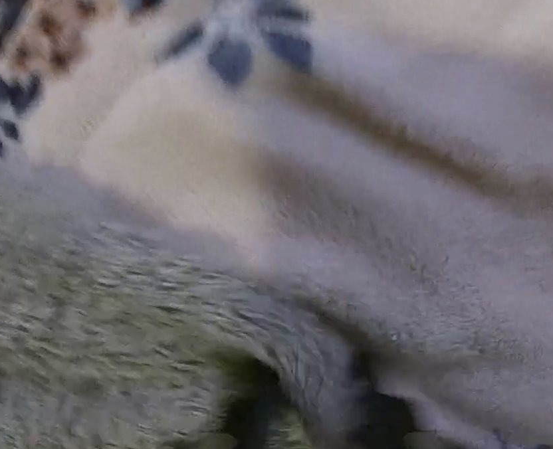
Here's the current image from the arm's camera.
<question>Work out how far the point at (66, 306) is from the camera's viewpoint. No need to be exact. Spell it out.</question>
<answer>Fifteen centimetres.</answer>
<question>The point at (10, 161) is how far from the camera? No need to be exact. Spell it out.</question>
<answer>Sixteen centimetres.</answer>
<question>How far away from the viewer does the point at (480, 345) sit? No need to be exact. Spell it out.</question>
<answer>Thirteen centimetres.</answer>
<question>Report the depth value at the point at (511, 6). No need to be exact. Spell it out.</question>
<answer>Thirteen centimetres.</answer>
<question>What's the camera's distance to the point at (62, 334)? No need to be exact. Spell it out.</question>
<answer>Fifteen centimetres.</answer>
<question>Distance of the point at (371, 254) from camera < 5.7 centimetres? Write 1 for yes and 0 for no.</question>
<answer>0</answer>
<question>Where along the depth axis is the point at (180, 104), counting from the camera? No need to be exact. Spell it out.</question>
<answer>Fifteen centimetres.</answer>
